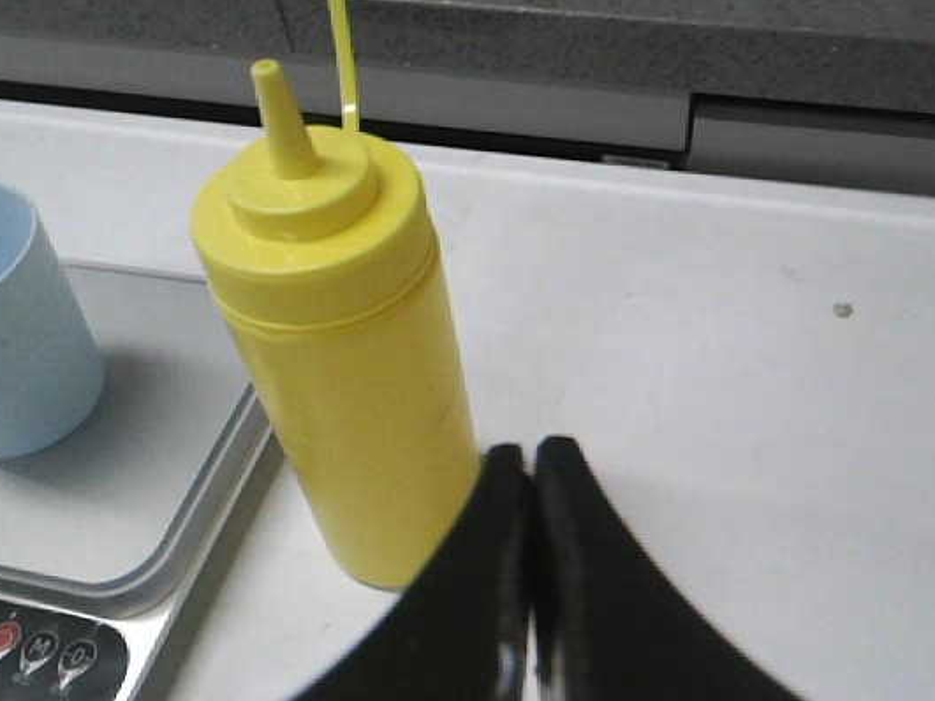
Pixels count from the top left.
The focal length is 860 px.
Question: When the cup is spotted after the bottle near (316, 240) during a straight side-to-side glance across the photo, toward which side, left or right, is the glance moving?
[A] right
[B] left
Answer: [B]

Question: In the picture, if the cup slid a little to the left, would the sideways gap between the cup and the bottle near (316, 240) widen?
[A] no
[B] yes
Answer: [B]

